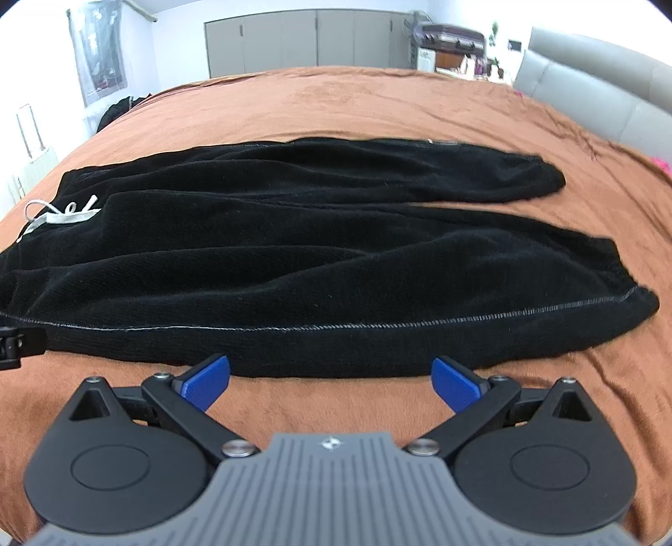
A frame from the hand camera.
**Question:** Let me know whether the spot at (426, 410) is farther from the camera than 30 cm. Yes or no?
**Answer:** No.

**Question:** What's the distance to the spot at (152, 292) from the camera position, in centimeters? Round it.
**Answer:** 22 cm.

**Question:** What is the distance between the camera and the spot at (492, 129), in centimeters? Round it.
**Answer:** 58 cm.

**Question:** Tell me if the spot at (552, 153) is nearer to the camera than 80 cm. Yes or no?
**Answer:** Yes.

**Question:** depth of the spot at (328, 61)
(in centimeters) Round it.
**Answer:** 271 cm.

